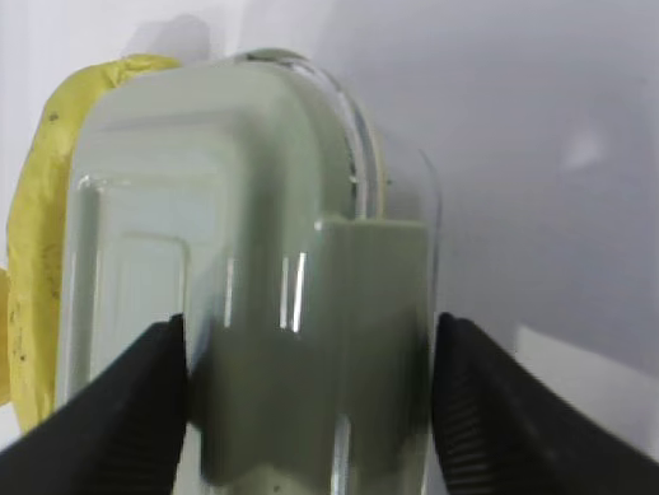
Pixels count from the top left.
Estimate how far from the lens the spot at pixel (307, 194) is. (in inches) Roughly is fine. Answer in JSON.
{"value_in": 4}
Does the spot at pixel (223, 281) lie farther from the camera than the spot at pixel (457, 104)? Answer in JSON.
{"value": false}
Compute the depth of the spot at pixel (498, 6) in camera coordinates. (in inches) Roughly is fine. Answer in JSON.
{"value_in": 6}
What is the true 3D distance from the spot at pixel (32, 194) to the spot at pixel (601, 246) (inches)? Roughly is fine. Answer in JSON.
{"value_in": 8}
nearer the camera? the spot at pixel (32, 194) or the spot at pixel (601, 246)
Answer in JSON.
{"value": "spot at pixel (601, 246)"}
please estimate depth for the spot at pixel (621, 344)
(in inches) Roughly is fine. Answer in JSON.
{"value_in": 5}
